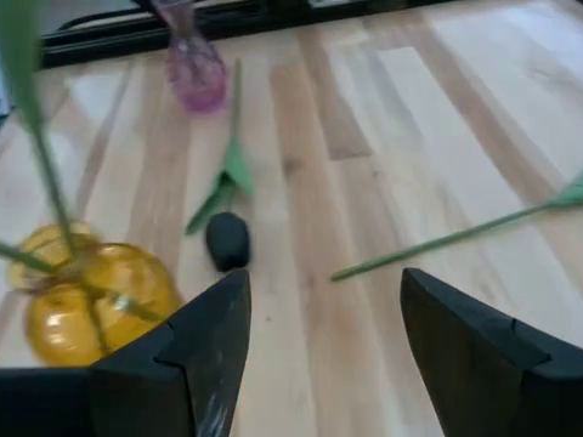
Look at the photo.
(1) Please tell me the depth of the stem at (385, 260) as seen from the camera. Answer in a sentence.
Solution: It's roughly 27.7 centimetres from the lens.
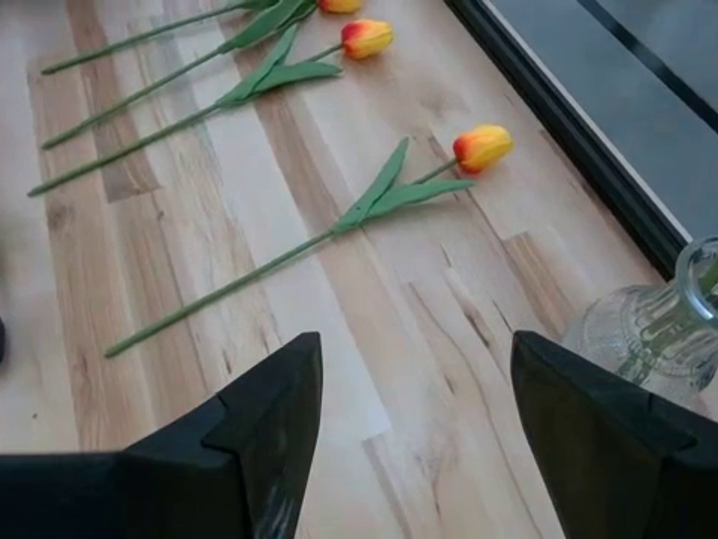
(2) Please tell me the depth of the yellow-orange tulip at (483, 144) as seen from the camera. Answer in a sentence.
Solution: It's roughly 37.0 centimetres from the lens.
